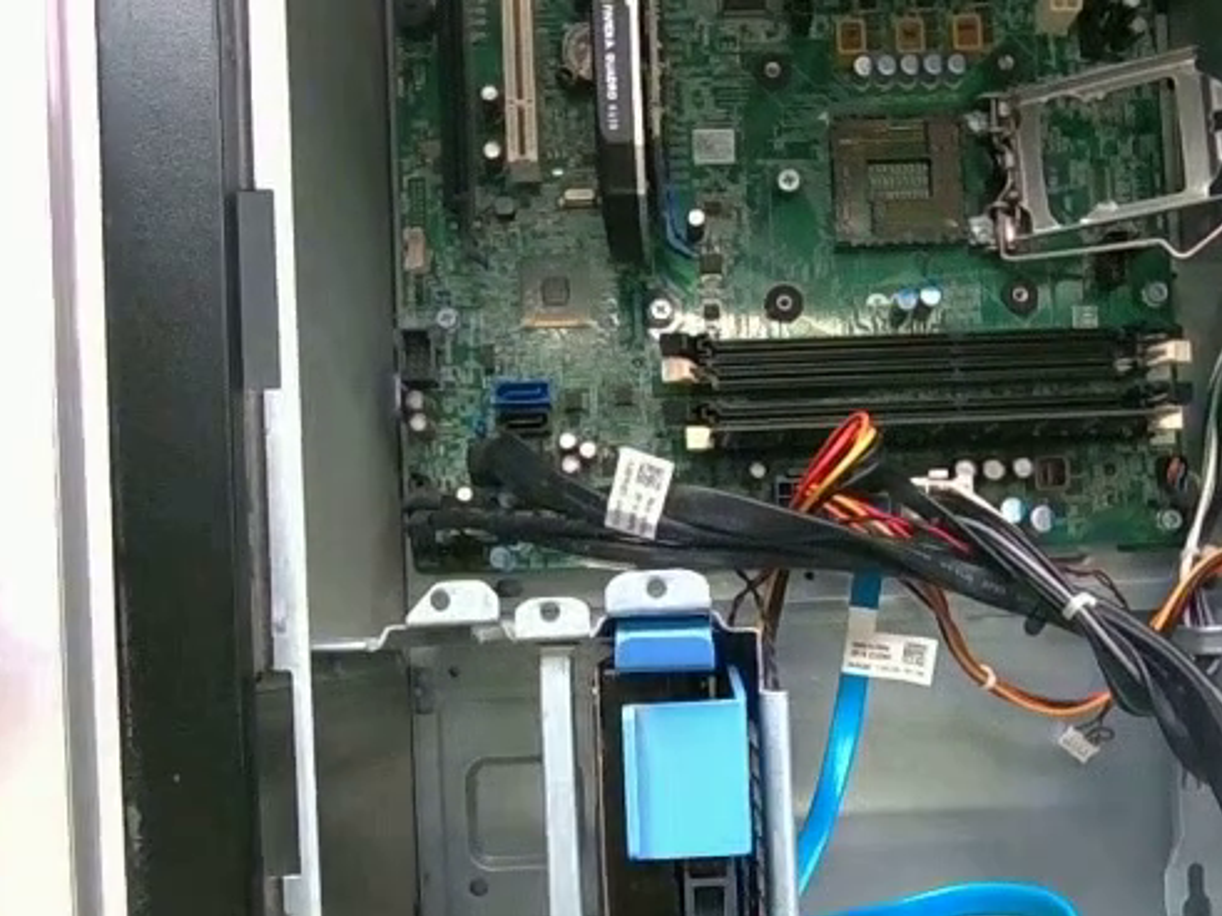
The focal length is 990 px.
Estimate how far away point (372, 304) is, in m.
0.286
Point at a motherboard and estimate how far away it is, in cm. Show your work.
Location: (698, 225)
Opposite edges: (399, 275), (1170, 275)
Span in pixels = 1170 − 399 = 771 px
Actual span ≈ 24.3 cm
Depth = focal length × actual span / span in pixels = 990 × 24.3 / 771 = 31.2 cm
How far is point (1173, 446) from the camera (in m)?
0.312
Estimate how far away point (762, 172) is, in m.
0.311
